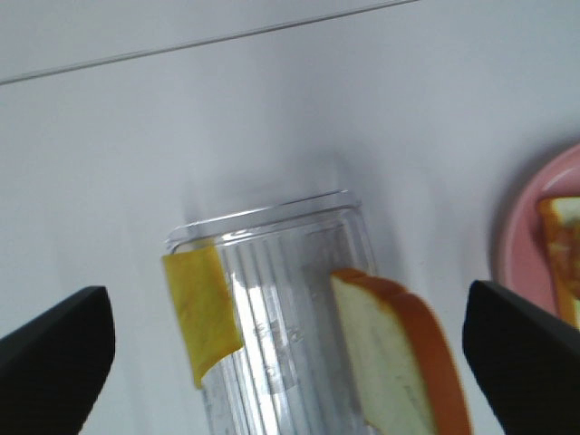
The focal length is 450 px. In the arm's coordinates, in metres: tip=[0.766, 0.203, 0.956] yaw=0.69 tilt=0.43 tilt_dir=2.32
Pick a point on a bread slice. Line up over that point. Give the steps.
Bread slice: at (410, 391)
Where the gripper would land: (288, 258)
Gap right in the image ≈ 0.059 m
Gap up in the image ≈ -0.054 m
Image right, in the arm's axes = (cos(yaw), sin(yaw)) = (cos(0.69), sin(0.69)) = (0.771, 0.637)
Image up, in the arm's axes = (-sin(yaw), cos(yaw)) = (-0.637, 0.771)
Move = gap right · image right + gap up · image up = 0.059 · (0.771, 0.637) + (-0.054) · (-0.637, 0.771) = (0.080, -0.004) m
Goal = tip + move = (0.766, 0.203) + (0.080, -0.004) = (0.846, 0.199) m
Length of the move = √(0.080² + (-0.004)²) = 0.080 m
Lined up to begin with (within 0.02 m)? 0.080 ≥ 0.02, so no
